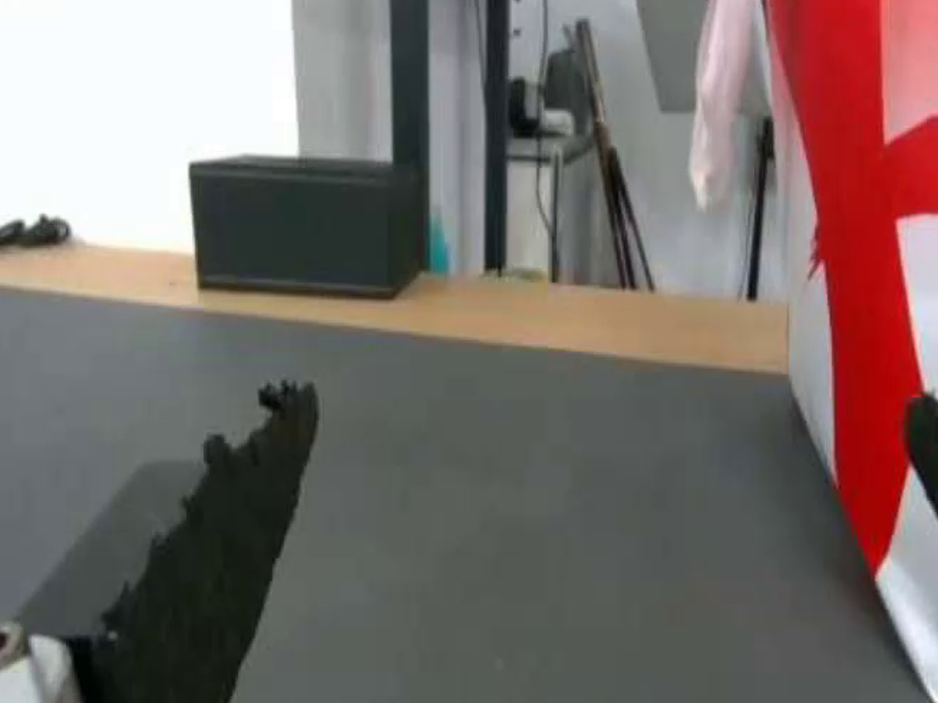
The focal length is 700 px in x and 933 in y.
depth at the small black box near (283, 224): 0.678 m
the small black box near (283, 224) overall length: 0.228 m
